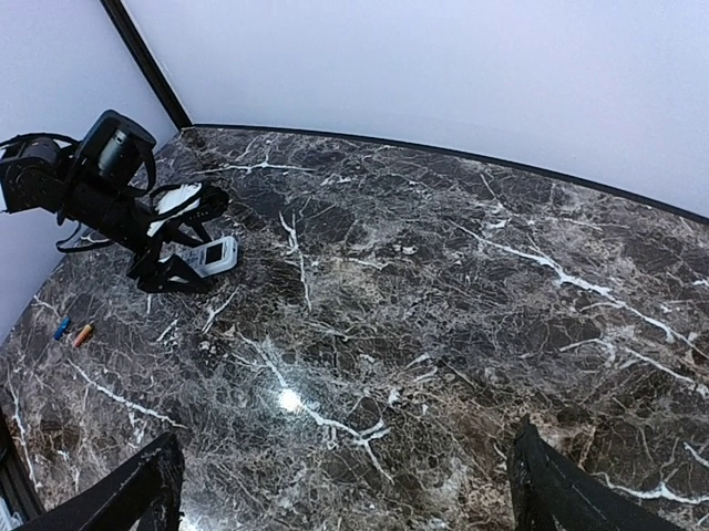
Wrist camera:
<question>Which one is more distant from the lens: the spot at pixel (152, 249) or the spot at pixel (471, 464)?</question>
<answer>The spot at pixel (152, 249)</answer>
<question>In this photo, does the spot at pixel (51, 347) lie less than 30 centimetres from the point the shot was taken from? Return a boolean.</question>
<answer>False</answer>
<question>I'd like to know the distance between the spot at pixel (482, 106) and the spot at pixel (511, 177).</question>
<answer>9.9 centimetres</answer>
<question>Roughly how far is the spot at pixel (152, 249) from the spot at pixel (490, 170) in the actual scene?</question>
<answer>41.8 centimetres</answer>
